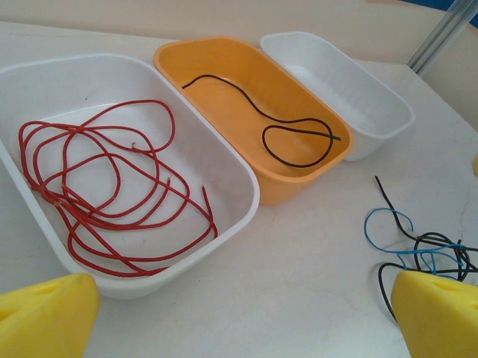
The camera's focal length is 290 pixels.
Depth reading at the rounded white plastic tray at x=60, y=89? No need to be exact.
30 cm

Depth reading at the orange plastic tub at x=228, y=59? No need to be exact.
43 cm

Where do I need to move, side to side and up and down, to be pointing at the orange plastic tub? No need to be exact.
2 cm left and 4 cm up

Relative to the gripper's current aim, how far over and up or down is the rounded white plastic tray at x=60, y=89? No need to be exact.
19 cm left and 2 cm up

